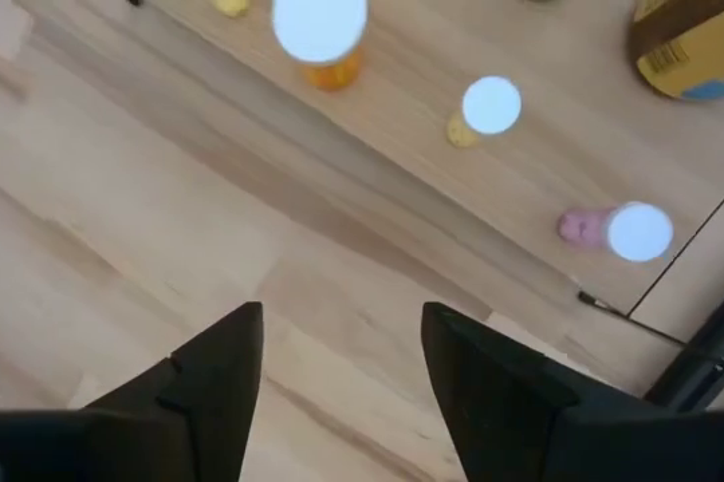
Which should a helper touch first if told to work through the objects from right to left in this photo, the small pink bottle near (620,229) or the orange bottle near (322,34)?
The small pink bottle.
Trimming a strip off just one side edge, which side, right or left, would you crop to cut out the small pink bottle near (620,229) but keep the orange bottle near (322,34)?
Right.
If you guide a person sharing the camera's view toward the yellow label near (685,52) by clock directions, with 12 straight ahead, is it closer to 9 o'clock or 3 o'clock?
3 o'clock.
